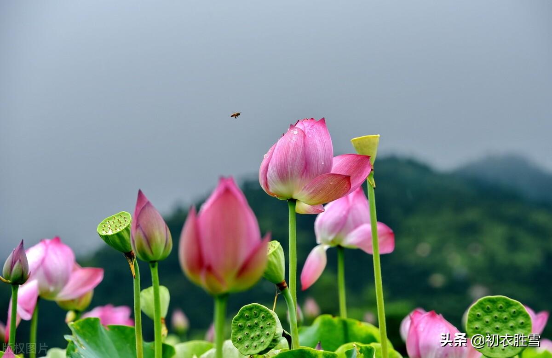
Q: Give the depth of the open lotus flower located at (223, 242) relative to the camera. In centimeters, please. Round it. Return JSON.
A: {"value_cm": 79}
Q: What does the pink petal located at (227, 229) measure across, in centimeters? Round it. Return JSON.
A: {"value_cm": 6}
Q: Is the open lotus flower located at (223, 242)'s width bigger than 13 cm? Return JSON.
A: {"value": false}
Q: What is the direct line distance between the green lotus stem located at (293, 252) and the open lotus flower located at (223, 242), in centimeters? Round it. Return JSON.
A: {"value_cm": 27}
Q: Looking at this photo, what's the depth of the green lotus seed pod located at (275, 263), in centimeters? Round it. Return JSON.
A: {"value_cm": 101}
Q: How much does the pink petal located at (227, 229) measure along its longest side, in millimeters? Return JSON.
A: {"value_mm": 99}
